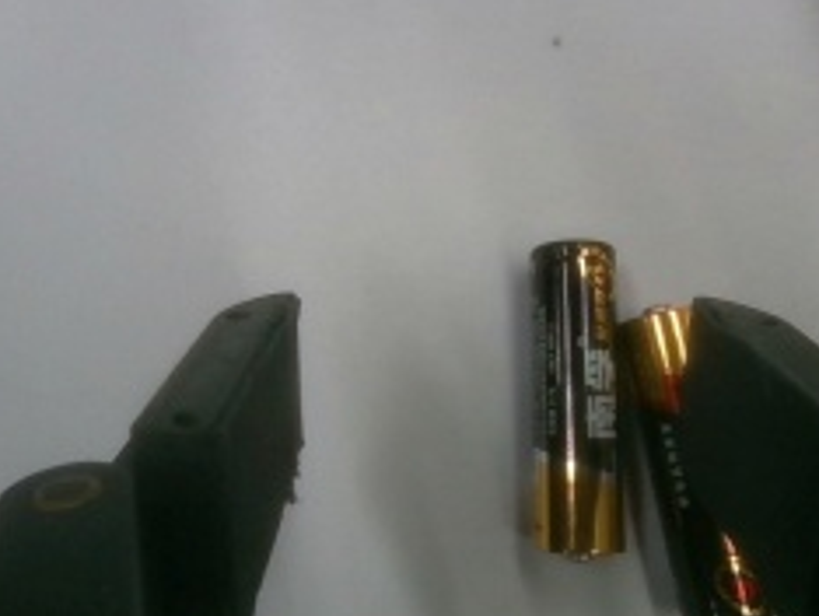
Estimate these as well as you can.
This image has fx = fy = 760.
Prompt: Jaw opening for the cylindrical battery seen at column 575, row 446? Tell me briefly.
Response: The estimated width of the cylindrical battery seen at column 575, row 446 is 1.1 cm.

